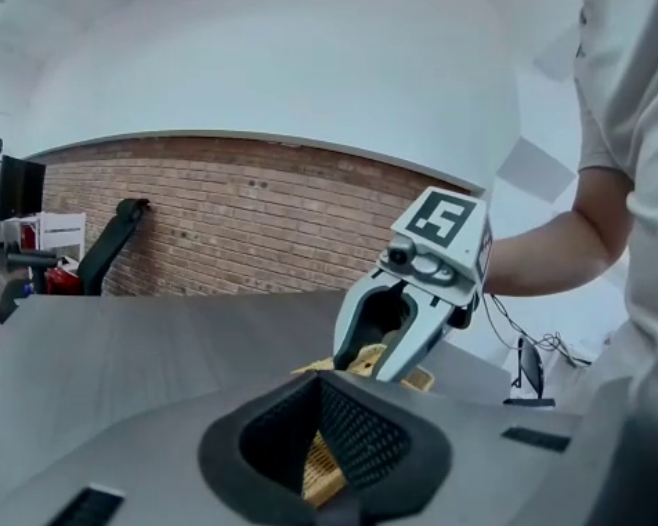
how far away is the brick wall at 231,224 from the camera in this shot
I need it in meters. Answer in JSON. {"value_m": 1.076}
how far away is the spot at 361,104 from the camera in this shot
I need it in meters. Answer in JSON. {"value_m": 0.825}
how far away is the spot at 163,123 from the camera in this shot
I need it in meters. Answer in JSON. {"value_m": 0.853}
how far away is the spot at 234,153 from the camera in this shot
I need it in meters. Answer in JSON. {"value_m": 1.011}
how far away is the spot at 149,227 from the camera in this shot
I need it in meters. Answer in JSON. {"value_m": 1.096}
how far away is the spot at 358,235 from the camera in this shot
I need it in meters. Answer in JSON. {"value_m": 1.057}
